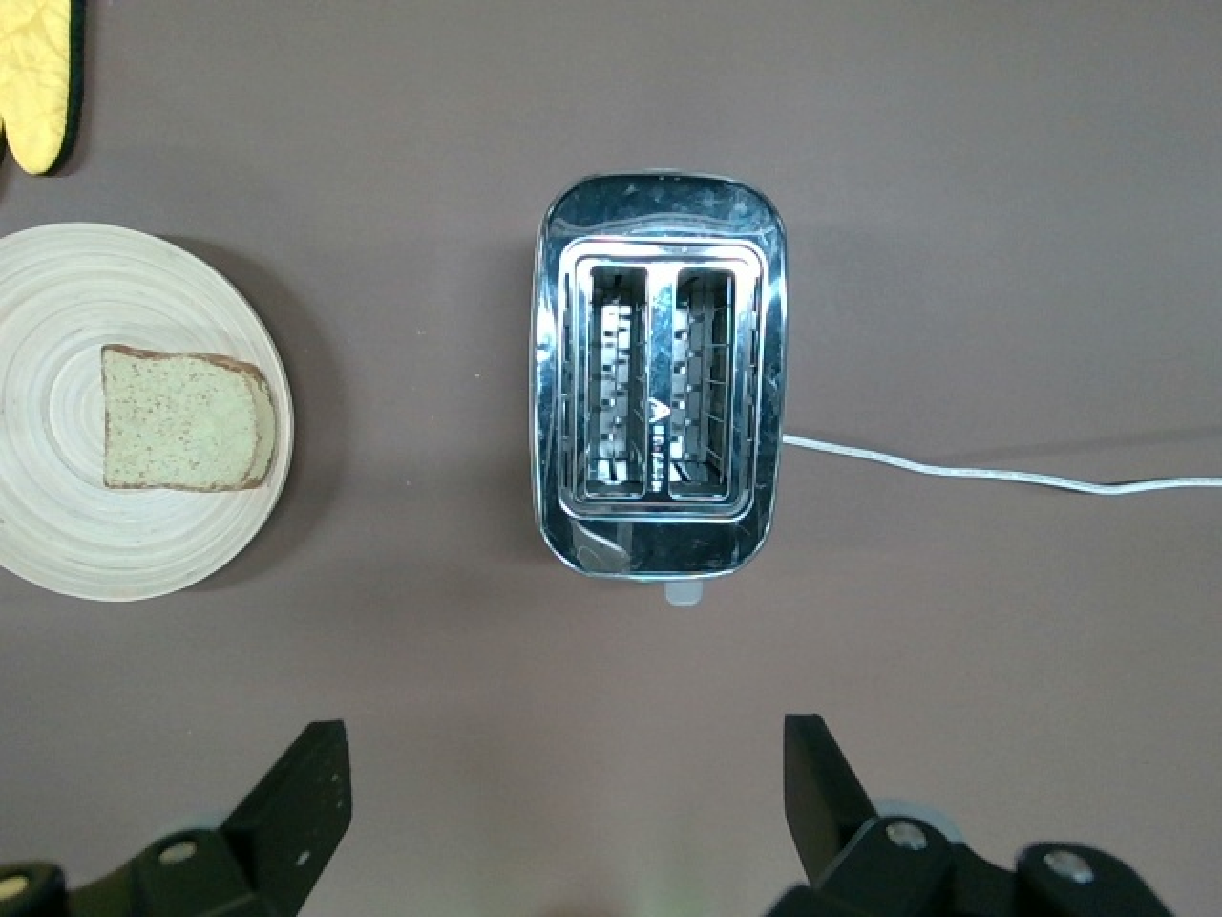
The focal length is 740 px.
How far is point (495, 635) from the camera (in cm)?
65.5
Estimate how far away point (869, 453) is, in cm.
63.7
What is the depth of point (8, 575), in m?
0.644
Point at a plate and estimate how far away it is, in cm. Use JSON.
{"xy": [83, 285], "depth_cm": 58.4}
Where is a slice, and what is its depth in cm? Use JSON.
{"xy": [188, 415], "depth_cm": 58.8}
